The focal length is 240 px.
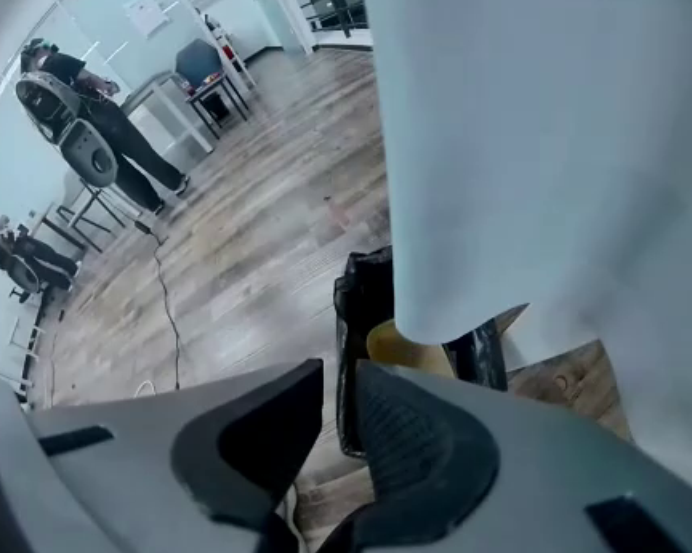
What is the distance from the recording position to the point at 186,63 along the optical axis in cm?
131.7

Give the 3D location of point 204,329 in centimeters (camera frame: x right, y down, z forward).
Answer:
(-53.2, 21.1, 83.7)

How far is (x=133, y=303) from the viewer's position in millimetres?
1132

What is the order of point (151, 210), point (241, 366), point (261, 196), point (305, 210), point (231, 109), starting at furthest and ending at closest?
1. point (231, 109)
2. point (151, 210)
3. point (261, 196)
4. point (305, 210)
5. point (241, 366)

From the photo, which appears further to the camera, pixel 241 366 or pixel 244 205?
pixel 244 205

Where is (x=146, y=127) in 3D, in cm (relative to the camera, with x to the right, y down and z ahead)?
(-235.7, -168.0, 199.6)

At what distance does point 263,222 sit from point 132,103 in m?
1.53

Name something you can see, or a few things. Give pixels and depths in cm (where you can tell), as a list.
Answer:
- bin [359, 295]: 37.3 cm
- container [402, 347]
- pale cloth [591, 71]

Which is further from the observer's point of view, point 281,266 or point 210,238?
point 210,238

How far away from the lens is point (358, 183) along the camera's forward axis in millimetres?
862

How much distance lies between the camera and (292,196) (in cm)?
97.4

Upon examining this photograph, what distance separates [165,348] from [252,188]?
2.804ft

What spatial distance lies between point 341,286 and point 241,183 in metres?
1.15

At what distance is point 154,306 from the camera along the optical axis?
40.52 inches

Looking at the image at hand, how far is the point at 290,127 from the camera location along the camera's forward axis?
4.268 feet

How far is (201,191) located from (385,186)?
4.112ft

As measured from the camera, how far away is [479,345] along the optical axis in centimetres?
26.1

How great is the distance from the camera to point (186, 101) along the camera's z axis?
1.43 m
